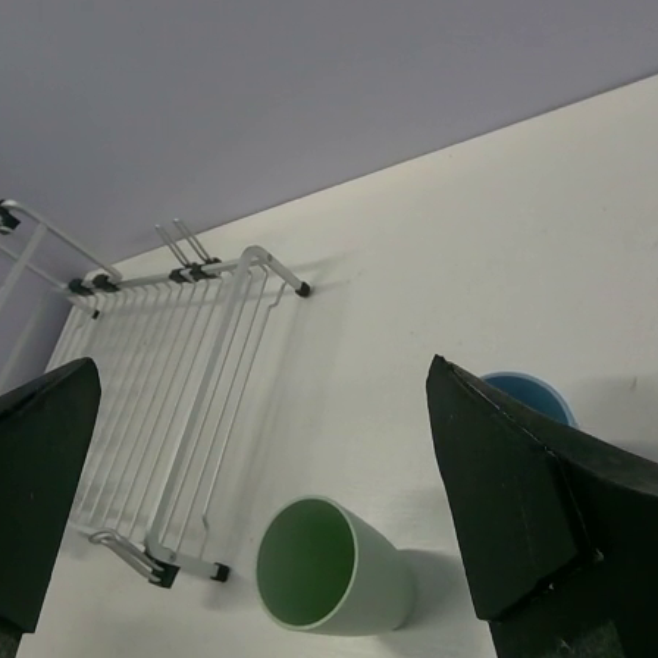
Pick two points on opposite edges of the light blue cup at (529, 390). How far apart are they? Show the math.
Actual size ~ 4.8 cm
Edge pixels: (494, 373), (570, 411)
Size in the image = sqrt((570 - 494)**2 + (411 - 373)**2) = 85 px
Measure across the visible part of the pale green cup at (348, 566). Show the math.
Actual size ~ 10.2 cm
Edge pixels: (257, 566), (407, 566)
Size in the image = 407 - 257 = 150 px
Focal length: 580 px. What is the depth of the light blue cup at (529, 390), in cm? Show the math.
Depth = focal length * actual size / size in the image = 580 * 4.8 / 85 = 32.8 cm
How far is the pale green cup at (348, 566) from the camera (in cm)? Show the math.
Depth = focal length * actual size / size in the image = 580 * 10.2 / 150 = 39.4 cm
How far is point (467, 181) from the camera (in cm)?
57.8
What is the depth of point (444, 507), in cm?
42.3
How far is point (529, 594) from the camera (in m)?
0.09
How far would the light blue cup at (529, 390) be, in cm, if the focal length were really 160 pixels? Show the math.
Depth = focal length * actual size / size in the image = 160 * 4.8 / 85 = 9.0 cm
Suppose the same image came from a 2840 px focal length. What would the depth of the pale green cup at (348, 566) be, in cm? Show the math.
Depth = focal length * actual size / size in the image = 2840 * 10.2 / 150 = 193.1 cm
